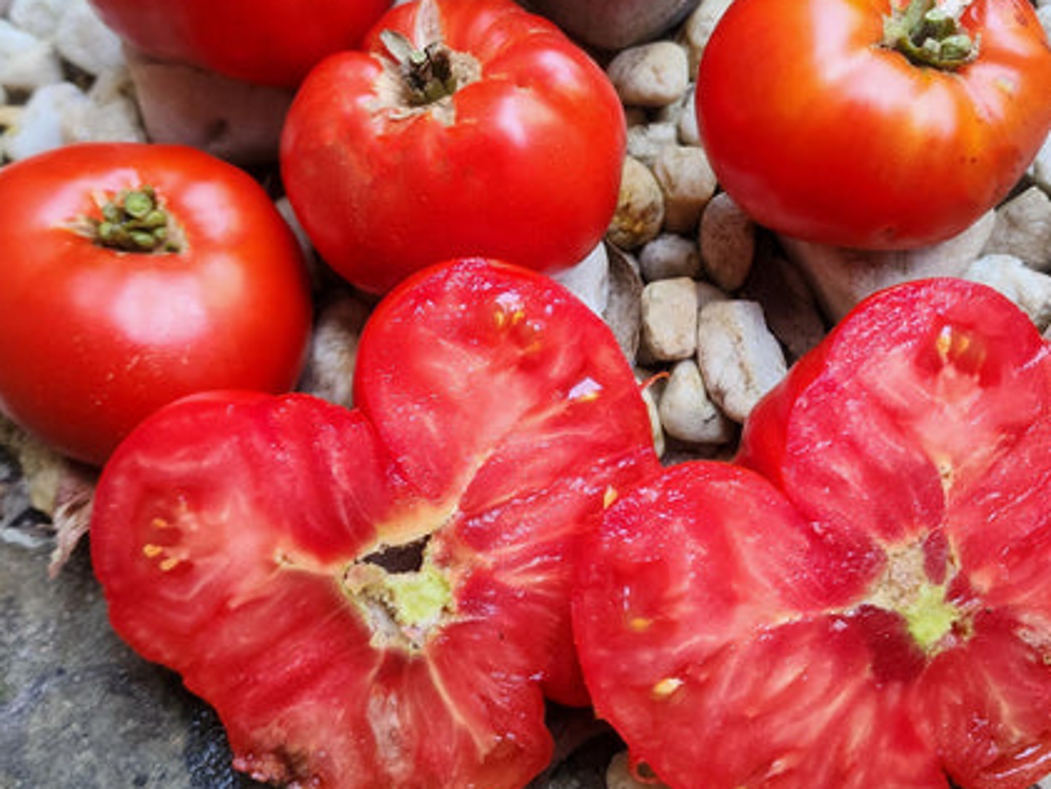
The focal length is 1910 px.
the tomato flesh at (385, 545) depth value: 36.6 cm
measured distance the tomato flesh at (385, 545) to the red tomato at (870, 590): 9.2 cm
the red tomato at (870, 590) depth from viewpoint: 35.7 cm
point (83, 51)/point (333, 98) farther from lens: point (83, 51)
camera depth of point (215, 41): 41.1 cm
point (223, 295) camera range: 38.8 cm
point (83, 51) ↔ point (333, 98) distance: 10.4 cm
